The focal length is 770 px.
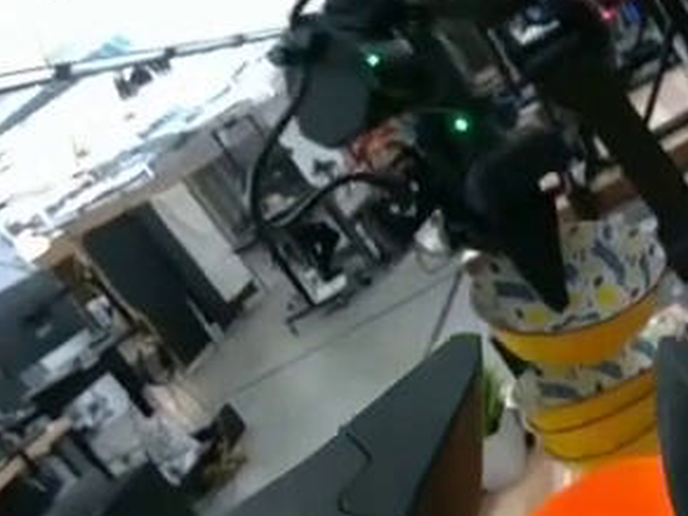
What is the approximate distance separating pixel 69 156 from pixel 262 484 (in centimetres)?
240.5

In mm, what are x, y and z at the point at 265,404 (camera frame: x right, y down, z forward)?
(-493, 971, 5322)

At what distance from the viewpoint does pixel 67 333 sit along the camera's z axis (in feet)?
14.87

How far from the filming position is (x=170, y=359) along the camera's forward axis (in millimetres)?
5167

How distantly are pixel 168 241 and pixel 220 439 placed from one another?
1528 mm

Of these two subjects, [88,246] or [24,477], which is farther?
[88,246]

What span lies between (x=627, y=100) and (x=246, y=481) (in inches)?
154.97

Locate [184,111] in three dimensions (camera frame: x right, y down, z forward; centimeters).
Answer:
(-103.8, -99.3, 550.0)

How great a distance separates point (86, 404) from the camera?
14.586 feet

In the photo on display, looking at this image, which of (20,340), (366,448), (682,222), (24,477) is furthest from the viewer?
(20,340)

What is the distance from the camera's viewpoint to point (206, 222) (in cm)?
572.2

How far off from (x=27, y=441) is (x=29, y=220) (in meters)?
1.51

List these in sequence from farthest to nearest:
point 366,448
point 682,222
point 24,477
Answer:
point 24,477 → point 682,222 → point 366,448

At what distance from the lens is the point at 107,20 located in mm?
4945

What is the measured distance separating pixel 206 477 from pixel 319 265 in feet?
7.10

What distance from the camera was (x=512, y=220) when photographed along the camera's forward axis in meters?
0.48

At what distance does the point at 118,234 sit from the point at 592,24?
16.535ft

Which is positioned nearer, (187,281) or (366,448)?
(366,448)

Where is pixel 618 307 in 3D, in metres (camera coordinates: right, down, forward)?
(0.170, 0.031, 0.454)

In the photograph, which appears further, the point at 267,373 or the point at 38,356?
the point at 267,373

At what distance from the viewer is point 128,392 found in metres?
4.72

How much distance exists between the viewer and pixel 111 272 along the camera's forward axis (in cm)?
522.7

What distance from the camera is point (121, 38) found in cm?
511.9
